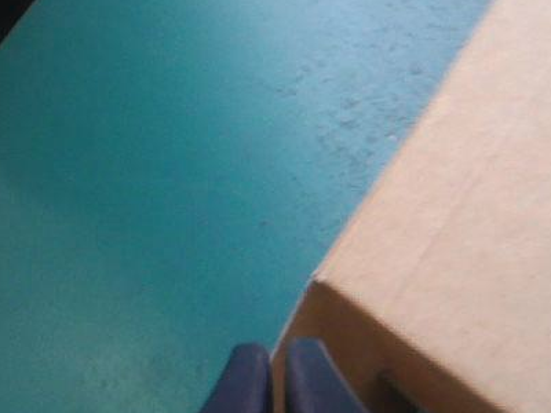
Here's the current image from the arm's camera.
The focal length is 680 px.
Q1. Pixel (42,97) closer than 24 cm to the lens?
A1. No

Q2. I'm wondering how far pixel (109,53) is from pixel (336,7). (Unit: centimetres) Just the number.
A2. 20

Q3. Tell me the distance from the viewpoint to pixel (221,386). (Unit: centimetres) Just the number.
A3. 10

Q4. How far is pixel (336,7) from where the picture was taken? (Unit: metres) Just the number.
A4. 0.50

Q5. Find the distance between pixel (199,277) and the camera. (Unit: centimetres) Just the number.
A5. 49

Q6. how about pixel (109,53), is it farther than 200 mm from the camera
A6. Yes

